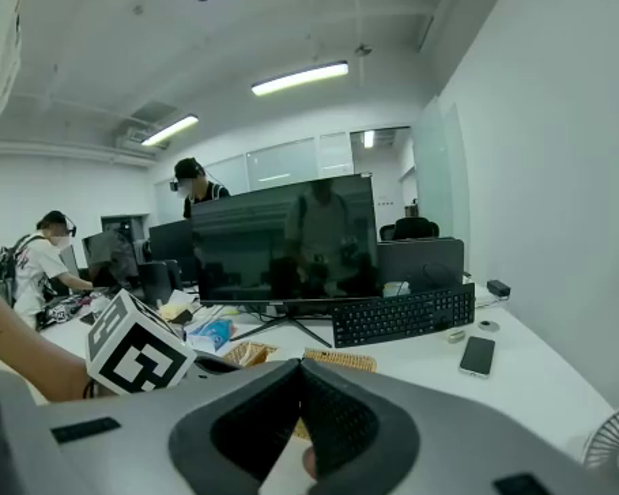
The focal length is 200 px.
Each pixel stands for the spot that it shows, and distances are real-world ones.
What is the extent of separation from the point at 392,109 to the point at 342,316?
3285 millimetres

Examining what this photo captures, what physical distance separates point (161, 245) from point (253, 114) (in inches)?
113.04

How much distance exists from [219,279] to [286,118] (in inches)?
123.77

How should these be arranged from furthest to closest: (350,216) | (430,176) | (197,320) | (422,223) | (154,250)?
(430,176)
(422,223)
(154,250)
(197,320)
(350,216)

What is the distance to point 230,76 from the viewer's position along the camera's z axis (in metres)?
2.625

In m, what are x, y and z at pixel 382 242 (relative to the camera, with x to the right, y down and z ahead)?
(0.232, -0.016, 0.630)

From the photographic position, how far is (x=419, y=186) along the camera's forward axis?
2.742 m

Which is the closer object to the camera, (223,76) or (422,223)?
(422,223)

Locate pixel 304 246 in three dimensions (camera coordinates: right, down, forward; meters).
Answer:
(-0.016, -0.002, 0.595)

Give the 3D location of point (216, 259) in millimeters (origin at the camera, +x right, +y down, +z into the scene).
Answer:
(-313, 38, 657)

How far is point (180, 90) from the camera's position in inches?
101.00

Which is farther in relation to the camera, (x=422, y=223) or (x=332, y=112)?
(x=332, y=112)

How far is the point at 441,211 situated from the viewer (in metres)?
2.251

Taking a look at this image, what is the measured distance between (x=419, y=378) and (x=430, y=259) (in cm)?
36.1

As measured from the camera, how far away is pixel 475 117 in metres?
1.438

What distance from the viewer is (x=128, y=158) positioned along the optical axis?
3.078 metres

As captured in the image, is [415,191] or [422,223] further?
[415,191]

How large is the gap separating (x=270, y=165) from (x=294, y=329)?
119.18 inches

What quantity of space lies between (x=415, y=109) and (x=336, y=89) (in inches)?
48.11

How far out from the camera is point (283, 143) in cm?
304.2

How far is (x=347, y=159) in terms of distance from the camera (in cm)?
292.3

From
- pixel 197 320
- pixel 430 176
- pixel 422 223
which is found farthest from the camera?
pixel 430 176

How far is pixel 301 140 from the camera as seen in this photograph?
298.9 centimetres
